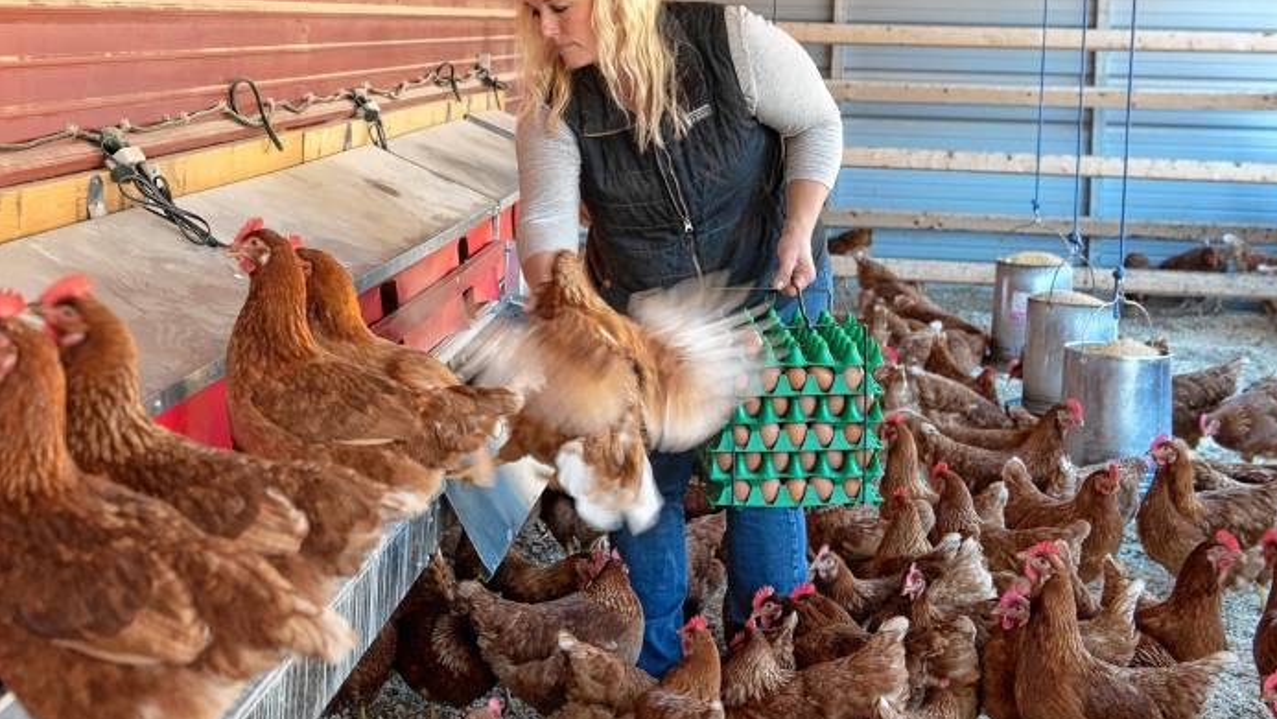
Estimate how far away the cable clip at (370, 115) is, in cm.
575.0
